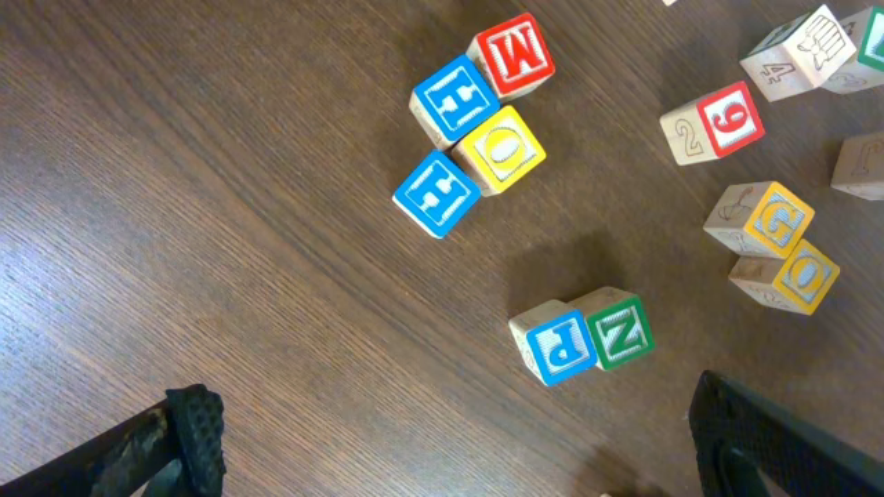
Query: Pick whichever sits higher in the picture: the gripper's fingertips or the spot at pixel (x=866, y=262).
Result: The spot at pixel (x=866, y=262) is higher in the picture.
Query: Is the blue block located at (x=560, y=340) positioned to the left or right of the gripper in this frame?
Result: Confirmed: right.
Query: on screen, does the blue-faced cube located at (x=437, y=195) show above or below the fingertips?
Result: In the photo, the blue-faced cube located at (x=437, y=195) is above the fingertips.
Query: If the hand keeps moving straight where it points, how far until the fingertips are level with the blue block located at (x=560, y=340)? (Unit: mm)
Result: I'd say 105mm.
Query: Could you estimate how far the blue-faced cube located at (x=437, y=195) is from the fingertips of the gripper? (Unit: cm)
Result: It's 12cm.
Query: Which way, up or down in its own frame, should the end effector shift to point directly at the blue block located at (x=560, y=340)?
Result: It's down in the gripper's frame.
